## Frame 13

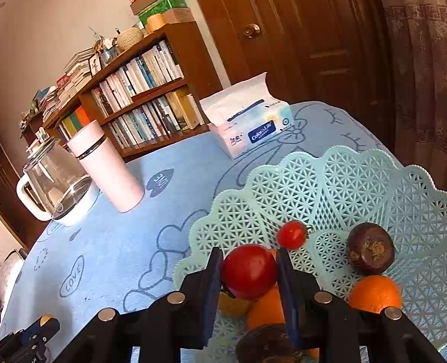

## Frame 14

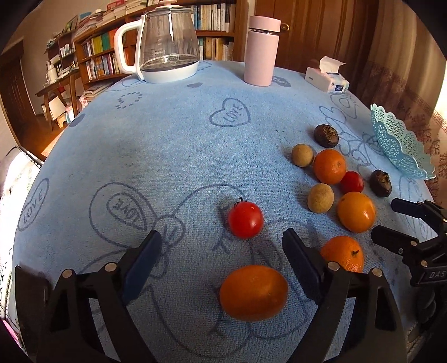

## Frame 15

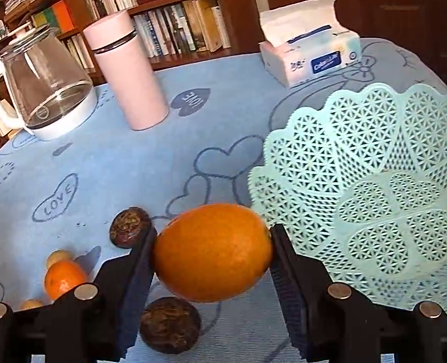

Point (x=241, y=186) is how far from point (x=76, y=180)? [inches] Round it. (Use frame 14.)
I get 7 inches.
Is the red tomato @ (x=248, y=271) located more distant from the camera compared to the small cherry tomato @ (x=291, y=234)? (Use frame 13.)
nope
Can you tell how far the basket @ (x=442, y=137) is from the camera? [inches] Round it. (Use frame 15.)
The basket @ (x=442, y=137) sits about 9 inches away.
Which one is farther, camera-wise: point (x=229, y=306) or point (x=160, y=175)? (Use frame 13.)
I think point (x=160, y=175).
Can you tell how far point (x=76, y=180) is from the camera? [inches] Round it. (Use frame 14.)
Around 6 inches.
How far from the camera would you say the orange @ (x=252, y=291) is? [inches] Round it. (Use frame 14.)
It's about 3 inches away.
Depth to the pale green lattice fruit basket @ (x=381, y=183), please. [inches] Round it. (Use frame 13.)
Looks like 7 inches.
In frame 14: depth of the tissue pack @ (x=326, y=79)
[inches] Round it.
The tissue pack @ (x=326, y=79) sits about 13 inches away.
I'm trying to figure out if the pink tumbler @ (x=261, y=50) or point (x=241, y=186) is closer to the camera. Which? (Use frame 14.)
It's point (x=241, y=186).
